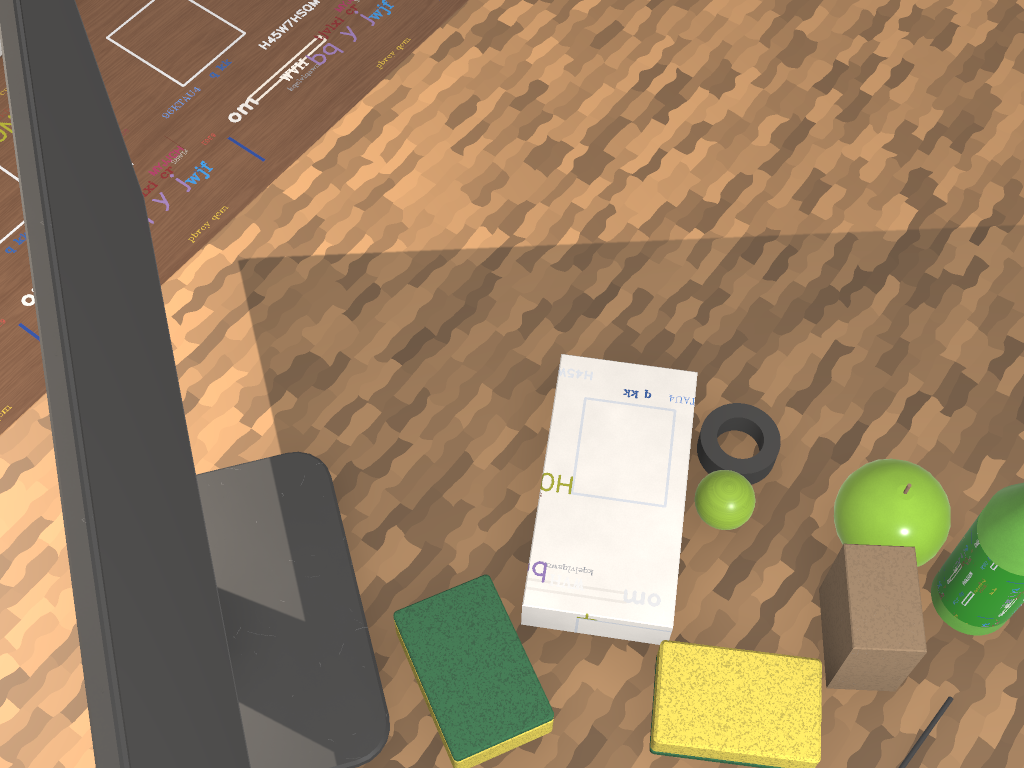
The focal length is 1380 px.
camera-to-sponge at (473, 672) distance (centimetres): 83.9
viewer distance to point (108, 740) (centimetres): 40.4
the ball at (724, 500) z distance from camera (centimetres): 89.4
